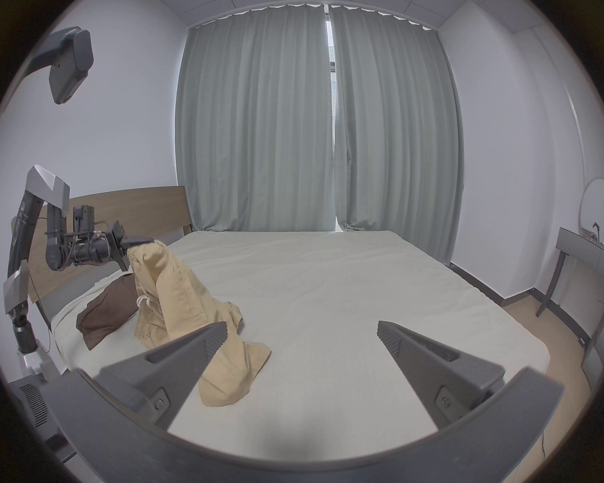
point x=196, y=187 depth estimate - 1.38m
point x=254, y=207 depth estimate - 1.44m
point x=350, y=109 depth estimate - 1.10m
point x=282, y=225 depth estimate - 1.49m
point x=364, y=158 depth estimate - 1.22m
